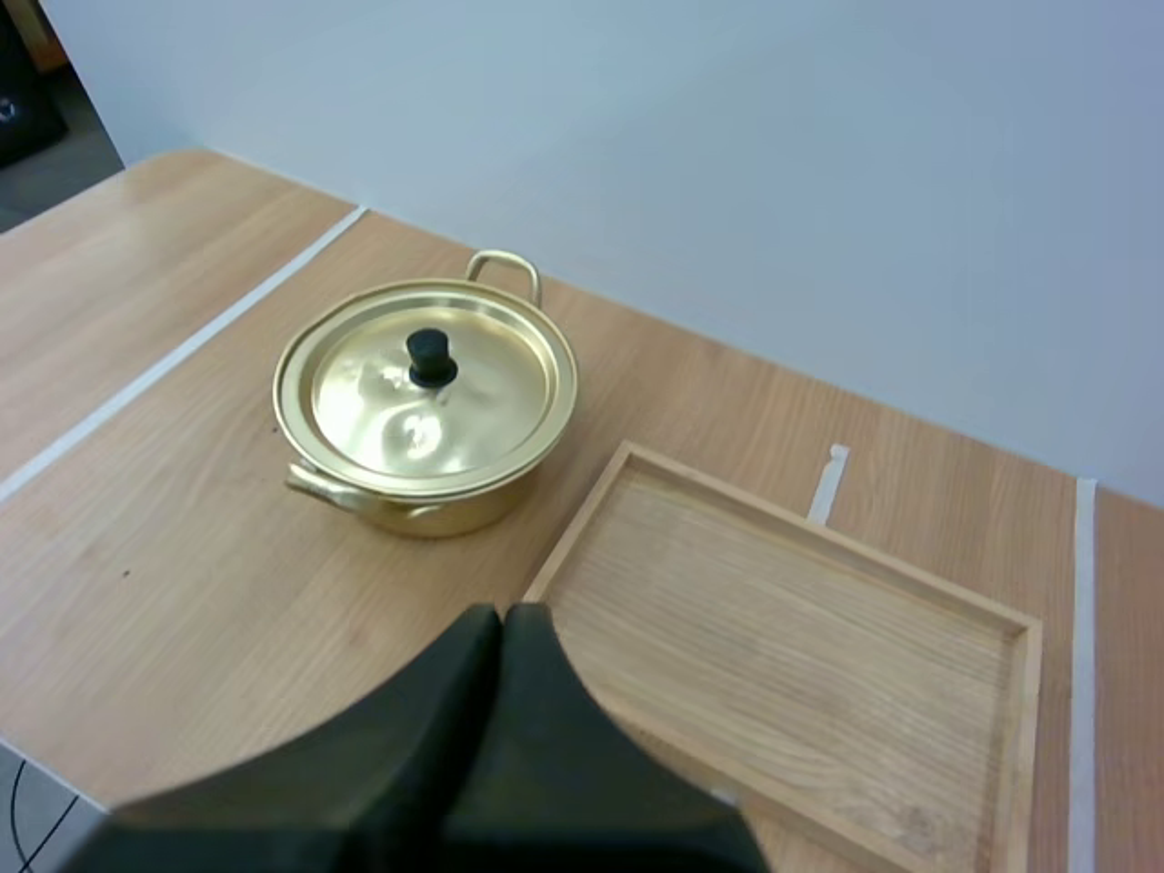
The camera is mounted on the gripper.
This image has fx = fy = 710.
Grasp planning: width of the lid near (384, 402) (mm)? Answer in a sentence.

Width-wise, the lid near (384, 402) comes in at 165 millimetres.

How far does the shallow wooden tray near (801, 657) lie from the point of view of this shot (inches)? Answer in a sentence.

The distance from the camera to the shallow wooden tray near (801, 657) is 14.9 inches.

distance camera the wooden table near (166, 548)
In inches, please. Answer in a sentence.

Seen from the camera, the wooden table near (166, 548) lies at a depth of 15.7 inches.

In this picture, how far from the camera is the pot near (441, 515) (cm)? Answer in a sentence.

Looking through the camera, the pot near (441, 515) is about 38.4 centimetres away.

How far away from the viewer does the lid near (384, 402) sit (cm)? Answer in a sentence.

Looking through the camera, the lid near (384, 402) is about 38.6 centimetres away.

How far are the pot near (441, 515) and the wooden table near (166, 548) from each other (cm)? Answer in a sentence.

The direct distance between the pot near (441, 515) and the wooden table near (166, 548) works out to 16.2 centimetres.

